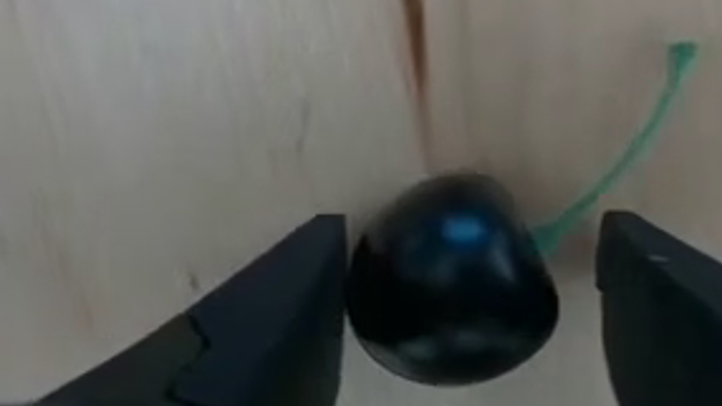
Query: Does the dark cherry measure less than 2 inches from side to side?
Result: yes
